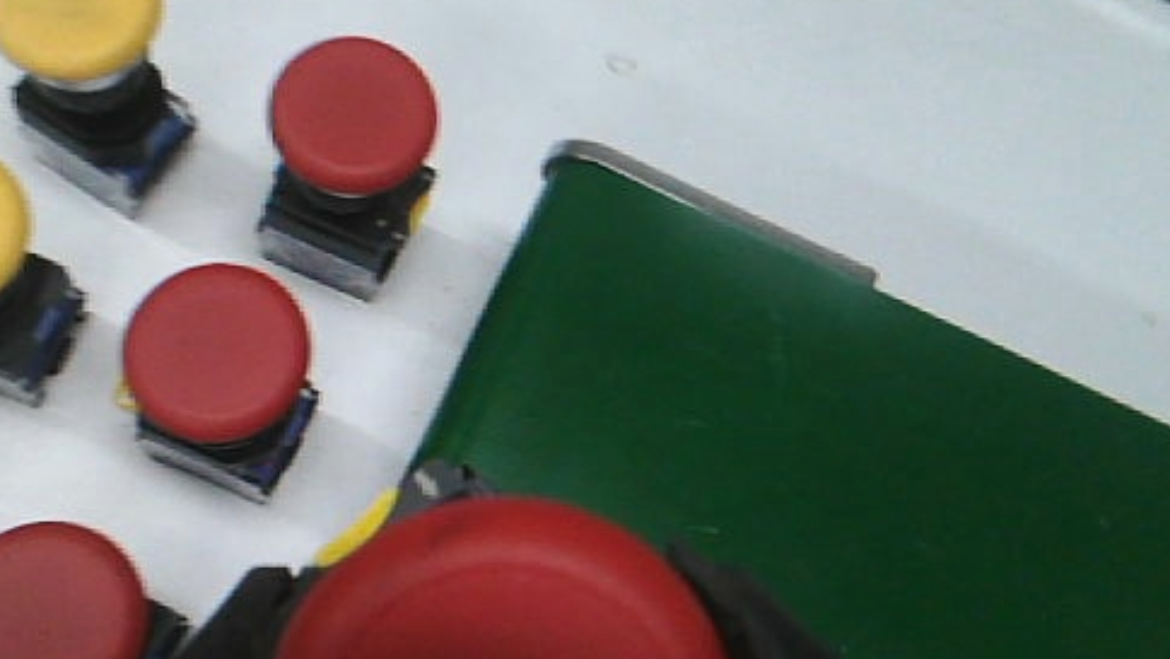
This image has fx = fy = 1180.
Teleop here, how wide is the red button at pixel column 355, row 114 so I can set the jaws?
[A] 36 mm
[B] 70 mm

A

Depth estimate for the red button at pixel column 355, row 114, please.
[A] 262 mm
[B] 502 mm

A

